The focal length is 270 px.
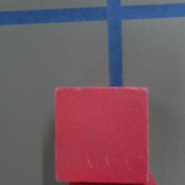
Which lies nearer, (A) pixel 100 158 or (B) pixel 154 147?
(A) pixel 100 158

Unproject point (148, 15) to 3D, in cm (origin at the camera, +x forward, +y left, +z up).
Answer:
(19.2, -4.0, 5.6)

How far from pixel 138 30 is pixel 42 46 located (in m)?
0.071

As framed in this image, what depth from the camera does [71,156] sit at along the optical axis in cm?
14.2

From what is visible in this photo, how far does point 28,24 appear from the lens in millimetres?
197

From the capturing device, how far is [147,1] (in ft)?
0.632

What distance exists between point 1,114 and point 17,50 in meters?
0.049

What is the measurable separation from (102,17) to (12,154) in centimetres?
11.9

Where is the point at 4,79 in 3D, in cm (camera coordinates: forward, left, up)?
(19.7, 6.5, 1.0)

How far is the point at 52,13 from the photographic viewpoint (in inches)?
7.71

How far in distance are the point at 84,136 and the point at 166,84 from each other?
0.264 feet

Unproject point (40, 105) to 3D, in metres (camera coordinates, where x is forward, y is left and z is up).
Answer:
(0.195, 0.038, -0.010)

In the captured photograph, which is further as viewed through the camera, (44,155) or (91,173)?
(44,155)

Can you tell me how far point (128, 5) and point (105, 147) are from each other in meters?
0.107

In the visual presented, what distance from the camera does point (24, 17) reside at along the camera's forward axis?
0.646ft

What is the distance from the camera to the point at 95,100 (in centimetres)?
14.2

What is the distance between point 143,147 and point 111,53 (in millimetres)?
78

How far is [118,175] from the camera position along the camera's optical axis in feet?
0.462

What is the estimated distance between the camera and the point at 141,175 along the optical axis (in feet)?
0.461

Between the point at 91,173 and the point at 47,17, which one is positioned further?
the point at 47,17

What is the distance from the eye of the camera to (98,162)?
0.141 m
